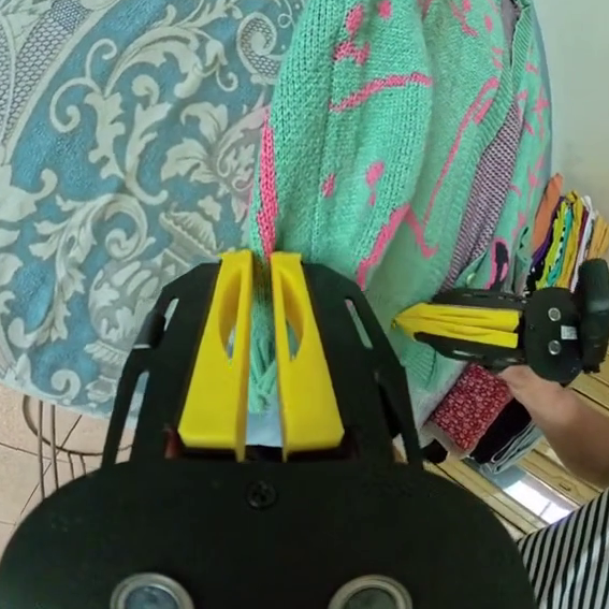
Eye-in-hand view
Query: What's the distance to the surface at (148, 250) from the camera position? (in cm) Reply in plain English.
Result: 17.8cm or so.
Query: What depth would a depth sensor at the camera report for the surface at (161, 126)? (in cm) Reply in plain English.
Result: About 14.8cm from the camera.
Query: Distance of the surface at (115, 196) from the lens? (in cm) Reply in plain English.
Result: Around 14.9cm.
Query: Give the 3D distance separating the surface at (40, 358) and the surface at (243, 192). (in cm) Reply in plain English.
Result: About 18.6cm, straight-line.
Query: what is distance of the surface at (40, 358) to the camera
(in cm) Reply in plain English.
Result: I'd estimate 15.0cm.
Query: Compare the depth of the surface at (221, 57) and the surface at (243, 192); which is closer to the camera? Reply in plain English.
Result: The surface at (221, 57) is nearer the lens.
